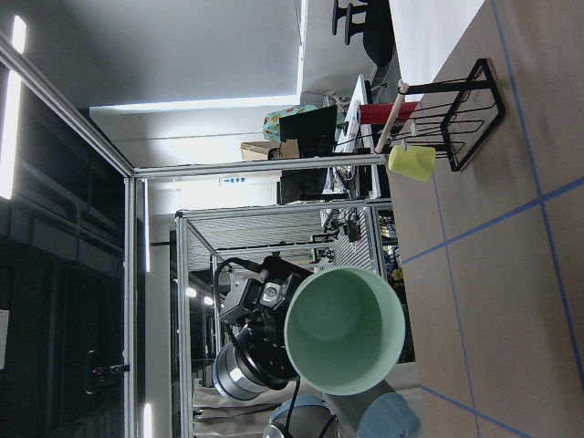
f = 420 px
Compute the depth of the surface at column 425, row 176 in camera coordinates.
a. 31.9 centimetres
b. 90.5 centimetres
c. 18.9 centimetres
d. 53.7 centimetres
b.
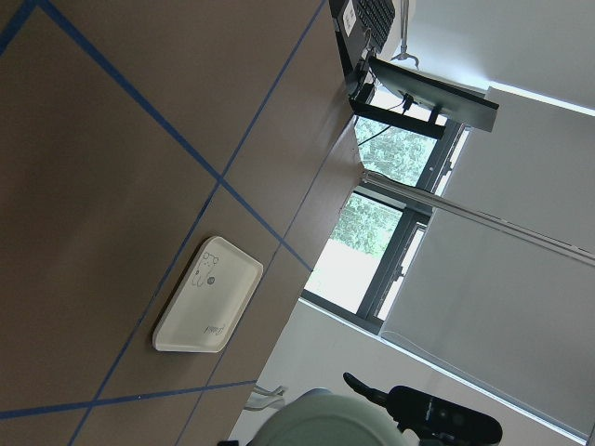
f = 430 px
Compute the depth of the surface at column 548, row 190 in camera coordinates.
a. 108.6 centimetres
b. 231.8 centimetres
b.
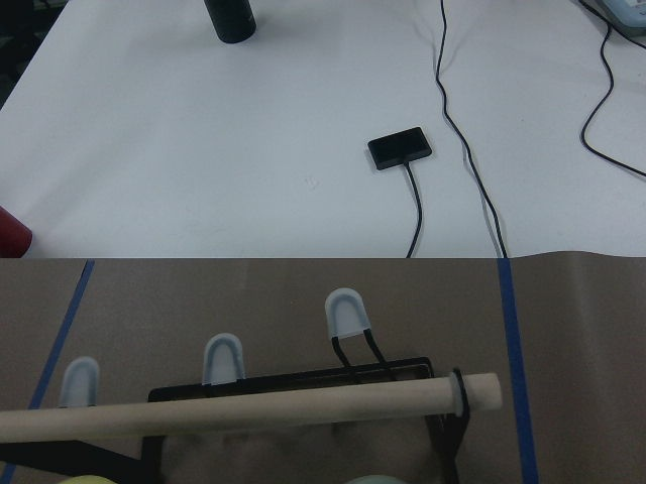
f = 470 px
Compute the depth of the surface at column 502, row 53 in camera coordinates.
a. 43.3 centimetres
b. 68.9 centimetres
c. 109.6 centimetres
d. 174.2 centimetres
b.
